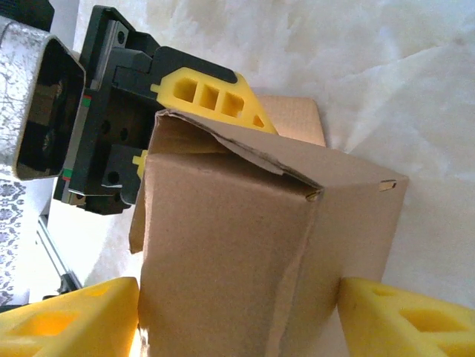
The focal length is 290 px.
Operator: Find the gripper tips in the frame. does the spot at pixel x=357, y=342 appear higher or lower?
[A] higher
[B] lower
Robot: B
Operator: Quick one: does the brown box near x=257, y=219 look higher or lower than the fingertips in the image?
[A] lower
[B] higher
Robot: B
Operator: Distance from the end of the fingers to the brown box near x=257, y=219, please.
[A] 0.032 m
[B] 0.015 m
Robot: A
